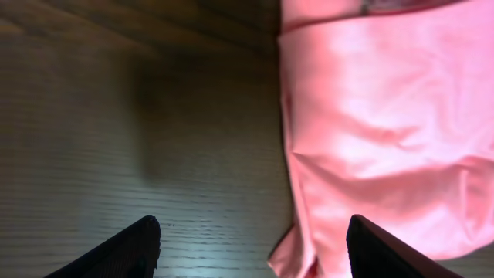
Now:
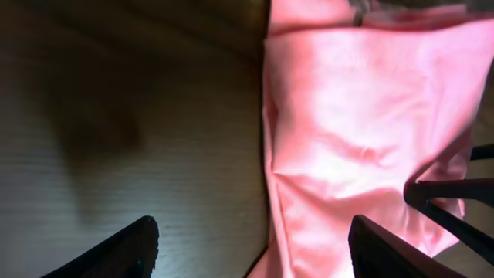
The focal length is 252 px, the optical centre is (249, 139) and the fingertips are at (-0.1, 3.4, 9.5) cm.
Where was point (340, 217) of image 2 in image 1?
[361, 196]
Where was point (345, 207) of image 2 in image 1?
[367, 186]
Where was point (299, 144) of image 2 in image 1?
[314, 126]
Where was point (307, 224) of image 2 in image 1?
[327, 201]
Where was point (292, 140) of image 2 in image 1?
[307, 122]
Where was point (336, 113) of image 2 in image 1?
[348, 96]
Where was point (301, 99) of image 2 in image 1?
[312, 85]
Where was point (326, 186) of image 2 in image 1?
[345, 166]
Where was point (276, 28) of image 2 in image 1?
[287, 25]
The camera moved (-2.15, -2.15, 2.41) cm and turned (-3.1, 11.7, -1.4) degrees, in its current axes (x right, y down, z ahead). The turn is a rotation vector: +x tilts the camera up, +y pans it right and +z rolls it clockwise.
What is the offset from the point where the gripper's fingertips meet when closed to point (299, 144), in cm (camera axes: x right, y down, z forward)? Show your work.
Same point in image 1: (314, 126)
Lens distortion: small
With the camera's turn undone = (314, 126) rotated by (3.1, -11.7, 1.4) degrees = (262, 114)
Parallax in x = 262 - 299 = -37 px
Pixels from centre = 262 - 249 = 13 px
Depth = (focal length * move right - pixels from centre * move ahead) / parallax = (252 * (-2.15) - 13 * 2.41) / (-37) = (-541.8 - 31.33) / (-37) = -573.13 / (-37) = 15.5 cm
Right of the camera = (x - centre x) * depth / focal length = (299 - 249) * 15.5 / 252 = 3.1 cm
Down from the camera = (y - centre y) * depth / focal length = (144 - 139) * 15.5 / 252 = 0.3 cm
From the fingertips = (right, down, depth) - fingertips = (3.1, 0.3, 15.5) - (-0.1, 3.4, 9.5) = (3.2, -3.1, 6.0) cm
Between the fingers? no
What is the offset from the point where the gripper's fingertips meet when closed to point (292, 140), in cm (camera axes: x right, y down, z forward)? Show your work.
Same point in image 1: (307, 122)
Lens distortion: small
With the camera's turn undone = (307, 122) rotated by (3.1, -11.7, 1.4) degrees = (255, 110)
Parallax in x = 255 - 292 = -37 px
Pixels from centre = 255 - 249 = 6 px
Depth = (focal length * move right - pixels from centre * move ahead) / parallax = (252 * (-2.15) - 6 * 2.41) / (-37) = (-541.8 - 14.46) / (-37) = -556.26 / (-37) = 15.0 cm
Right of the camera = (x - centre x) * depth / focal length = (292 - 249) * 15.0 / 252 = 2.6 cm
Down from the camera = (y - centre y) * depth / focal length = (140 - 139) * 15.0 / 252 = 0.1 cm
From the fingertips = (right, down, depth) - fingertips = (2.6, 0.1, 15.0) - (-0.1, 3.4, 9.5) = (2.7, -3.3, 5.5) cm
Between the fingers? no
